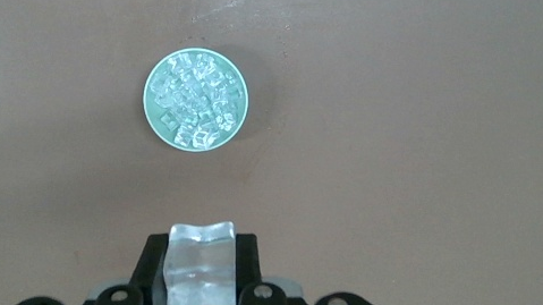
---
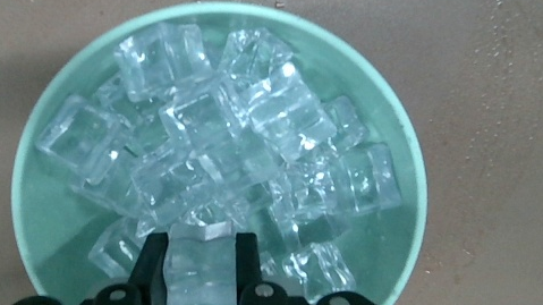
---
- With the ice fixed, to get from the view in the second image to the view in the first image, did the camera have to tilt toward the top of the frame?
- Yes.
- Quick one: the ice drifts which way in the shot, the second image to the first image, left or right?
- Left.
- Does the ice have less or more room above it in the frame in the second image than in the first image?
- Less.
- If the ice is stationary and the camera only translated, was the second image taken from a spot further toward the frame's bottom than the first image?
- Yes.
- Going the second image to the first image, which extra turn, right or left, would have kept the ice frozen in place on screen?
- Left.
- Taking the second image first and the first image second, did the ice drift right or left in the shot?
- Left.
